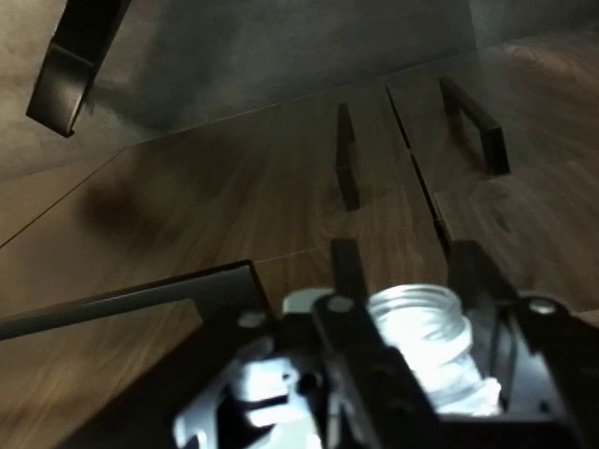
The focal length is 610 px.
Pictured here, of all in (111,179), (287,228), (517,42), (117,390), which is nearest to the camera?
(117,390)

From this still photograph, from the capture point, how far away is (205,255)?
0.428m

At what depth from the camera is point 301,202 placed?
48.0cm

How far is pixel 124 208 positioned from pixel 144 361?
355mm

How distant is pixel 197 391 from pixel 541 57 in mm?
735

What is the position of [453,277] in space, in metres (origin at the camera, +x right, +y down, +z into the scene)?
(0.044, 0.015, 0.174)

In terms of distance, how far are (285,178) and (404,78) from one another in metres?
0.419

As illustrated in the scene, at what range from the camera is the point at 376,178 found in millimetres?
476

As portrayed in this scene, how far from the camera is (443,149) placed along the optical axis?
19.48 inches

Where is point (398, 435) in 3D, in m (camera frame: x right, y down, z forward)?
(0.013, 0.028, 0.082)

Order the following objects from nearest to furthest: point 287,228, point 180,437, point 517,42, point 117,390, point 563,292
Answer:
point 180,437 → point 563,292 → point 117,390 → point 287,228 → point 517,42

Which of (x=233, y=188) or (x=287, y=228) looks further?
(x=233, y=188)

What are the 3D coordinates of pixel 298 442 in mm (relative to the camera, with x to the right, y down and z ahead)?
(0, 77, 217)

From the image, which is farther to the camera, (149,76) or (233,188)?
(149,76)

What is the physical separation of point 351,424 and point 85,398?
0.768ft

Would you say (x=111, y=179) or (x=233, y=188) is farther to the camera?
(x=111, y=179)

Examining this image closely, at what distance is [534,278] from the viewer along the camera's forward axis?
25.2cm

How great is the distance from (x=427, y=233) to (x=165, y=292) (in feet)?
0.494

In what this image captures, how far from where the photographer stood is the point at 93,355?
1.077ft

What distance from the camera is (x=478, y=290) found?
0.490 feet

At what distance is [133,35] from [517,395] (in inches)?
39.52

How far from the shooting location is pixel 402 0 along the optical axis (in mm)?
968

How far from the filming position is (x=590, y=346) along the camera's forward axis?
4.22 inches
